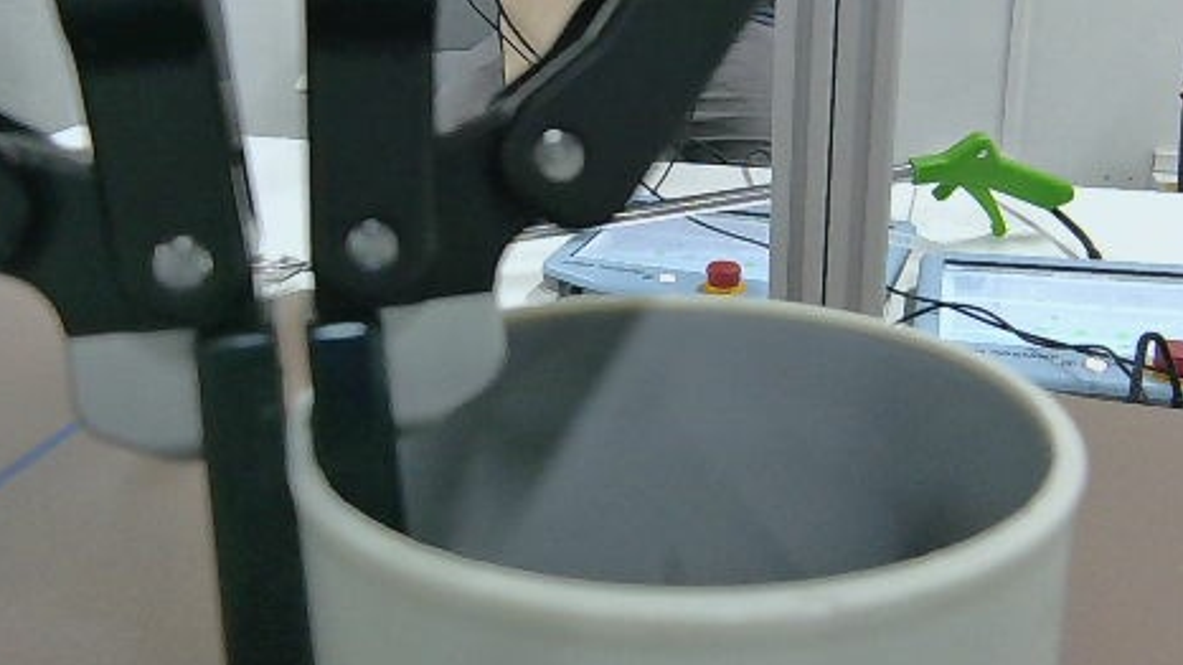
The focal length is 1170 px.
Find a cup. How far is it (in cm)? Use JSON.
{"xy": [727, 628], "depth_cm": 9.4}
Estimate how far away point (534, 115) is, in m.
0.130
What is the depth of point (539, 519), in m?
0.176
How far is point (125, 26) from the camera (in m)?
0.112
